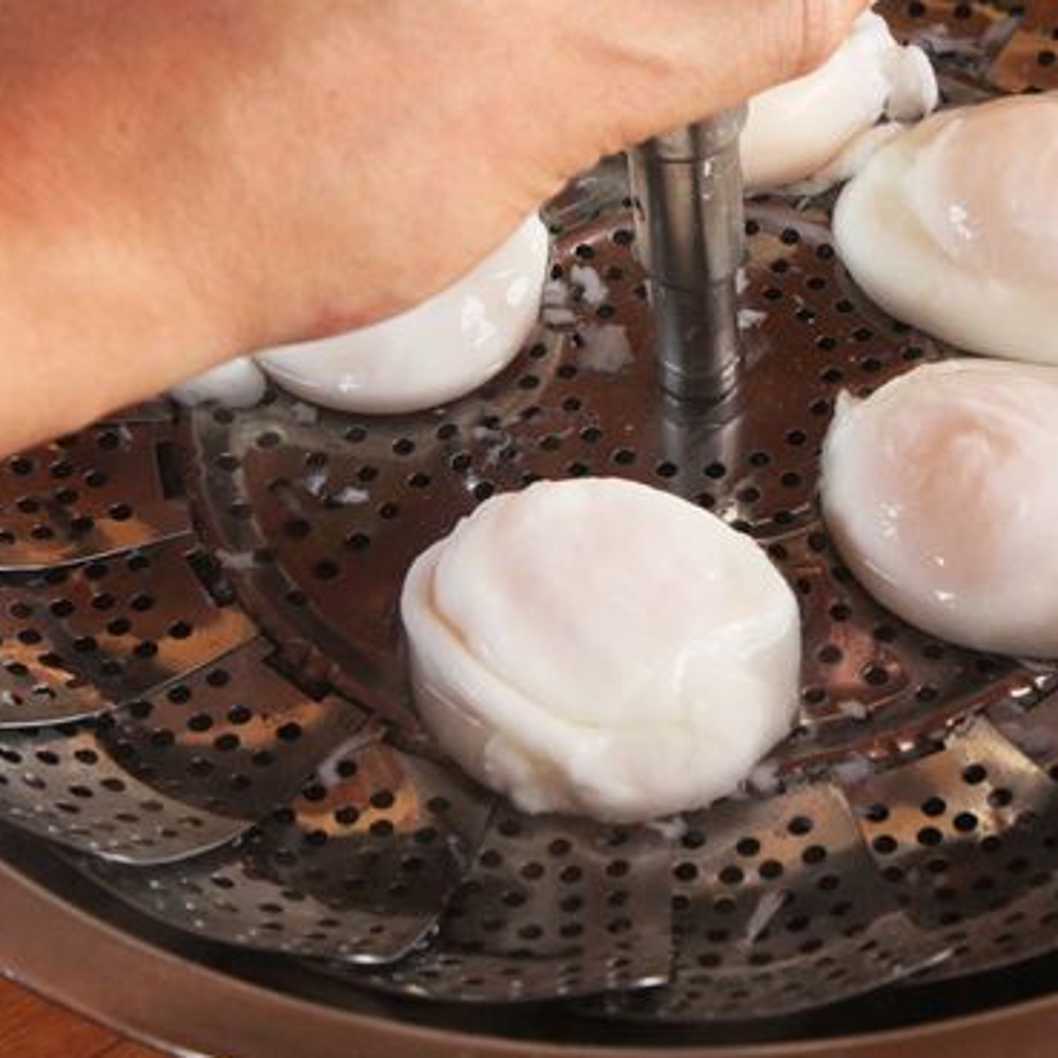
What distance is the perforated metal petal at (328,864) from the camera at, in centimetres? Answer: 54.0 centimetres
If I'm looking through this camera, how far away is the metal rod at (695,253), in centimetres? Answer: 58.4 centimetres
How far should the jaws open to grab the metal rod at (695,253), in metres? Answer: 0.017 metres
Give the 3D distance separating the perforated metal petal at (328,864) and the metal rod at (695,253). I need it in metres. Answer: 0.118 metres
